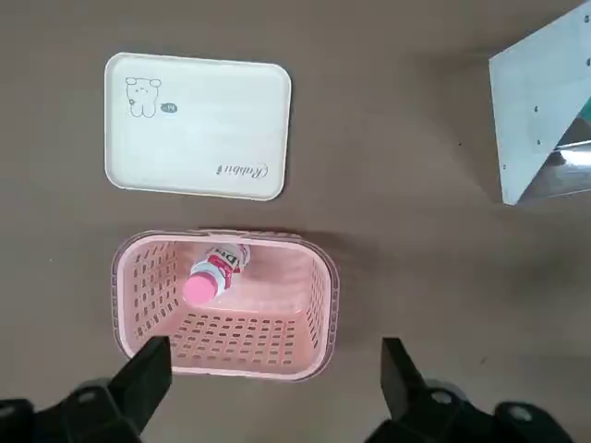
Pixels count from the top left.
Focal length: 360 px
The span of the pink basket from edge to edge is 0.202 metres.
As the crow flies, the pink basket at 270,328 to the bottle at 210,279 is 0.217 metres.
In real life, the pink basket is about 0.298 metres long.
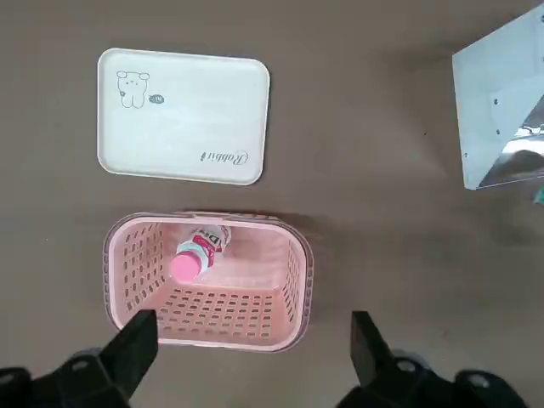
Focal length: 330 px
As the crow flies, the pink basket at 248,303 to the bottle at 197,254 is 0.209 metres.
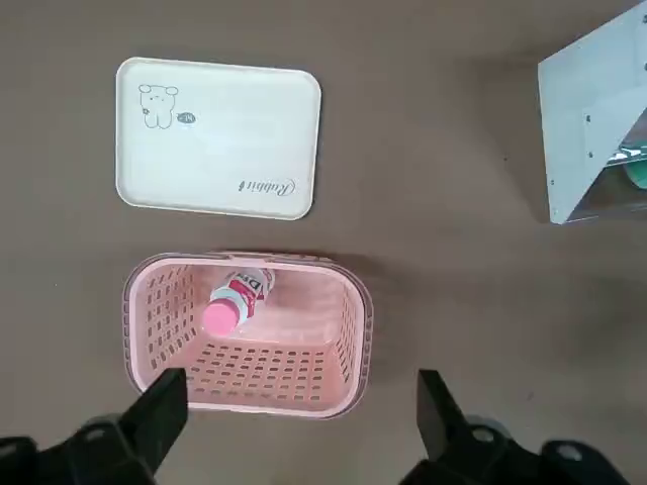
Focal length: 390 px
As the crow flies, the pink basket at 297,359 to the bottle at 246,288 is 0.188 metres.
